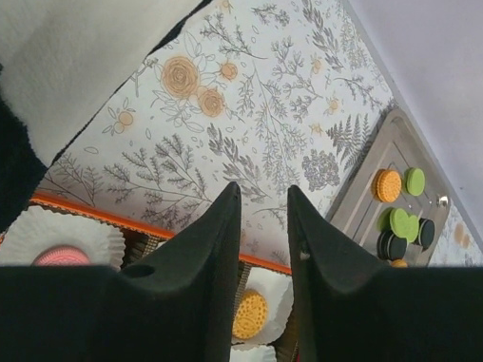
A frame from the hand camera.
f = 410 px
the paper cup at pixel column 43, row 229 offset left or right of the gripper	Left 170 mm
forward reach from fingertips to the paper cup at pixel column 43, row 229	63 mm
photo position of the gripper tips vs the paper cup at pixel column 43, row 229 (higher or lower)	Higher
